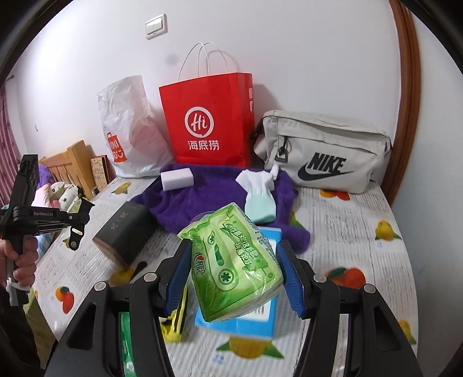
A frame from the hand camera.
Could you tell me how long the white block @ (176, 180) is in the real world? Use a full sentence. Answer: Along its longest axis, the white block @ (176, 180) measures 8.2cm.
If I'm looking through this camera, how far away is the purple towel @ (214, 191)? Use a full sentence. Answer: The camera sees the purple towel @ (214, 191) at a depth of 44.0cm.
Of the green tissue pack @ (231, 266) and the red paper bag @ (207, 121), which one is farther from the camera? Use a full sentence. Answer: Comparing how far the red paper bag @ (207, 121) and the green tissue pack @ (231, 266) are from the camera, the farther is the red paper bag.
